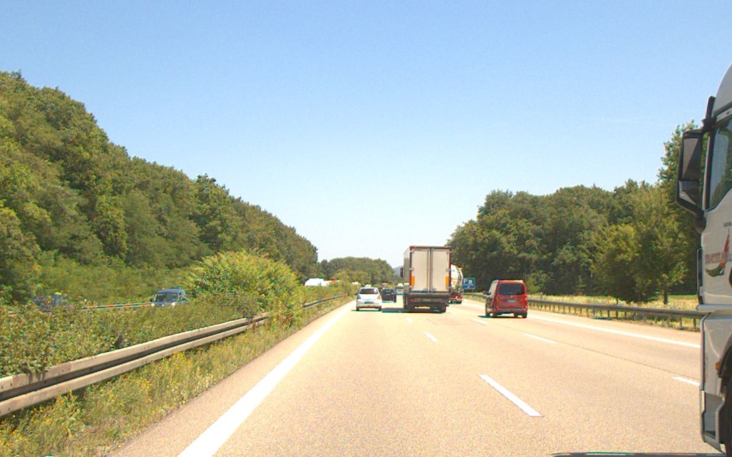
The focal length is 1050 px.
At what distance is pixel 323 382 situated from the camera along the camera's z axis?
653 inches

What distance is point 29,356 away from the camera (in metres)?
9.69

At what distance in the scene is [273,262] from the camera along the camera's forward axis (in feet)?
121

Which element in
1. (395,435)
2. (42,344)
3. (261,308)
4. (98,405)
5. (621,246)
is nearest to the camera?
(42,344)

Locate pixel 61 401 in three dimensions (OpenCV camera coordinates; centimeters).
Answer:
(-292, 159, 1007)

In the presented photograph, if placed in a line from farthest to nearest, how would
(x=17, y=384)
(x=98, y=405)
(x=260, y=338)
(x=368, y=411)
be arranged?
(x=260, y=338), (x=368, y=411), (x=98, y=405), (x=17, y=384)

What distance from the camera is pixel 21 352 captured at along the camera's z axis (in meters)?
9.44

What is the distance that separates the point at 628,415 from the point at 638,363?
8.59 metres

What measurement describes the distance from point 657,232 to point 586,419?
192 feet

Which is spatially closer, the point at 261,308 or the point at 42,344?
the point at 42,344

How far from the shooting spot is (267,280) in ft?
111

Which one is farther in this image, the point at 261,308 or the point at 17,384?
the point at 261,308

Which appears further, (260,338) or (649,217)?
(649,217)

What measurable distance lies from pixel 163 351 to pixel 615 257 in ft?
212

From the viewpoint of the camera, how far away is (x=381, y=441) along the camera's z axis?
33.6 feet

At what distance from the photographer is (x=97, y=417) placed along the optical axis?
11.4 meters

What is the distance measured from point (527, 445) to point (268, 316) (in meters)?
22.1

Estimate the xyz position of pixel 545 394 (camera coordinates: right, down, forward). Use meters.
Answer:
(2.60, 2.29, 15.04)

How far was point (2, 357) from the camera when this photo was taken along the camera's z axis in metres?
9.30

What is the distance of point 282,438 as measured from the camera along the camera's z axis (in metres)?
10.3

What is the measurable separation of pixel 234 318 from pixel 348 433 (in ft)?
44.5

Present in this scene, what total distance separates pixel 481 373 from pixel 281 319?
15500mm

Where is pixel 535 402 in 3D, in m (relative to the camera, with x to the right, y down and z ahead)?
(2.27, 2.22, 13.89)
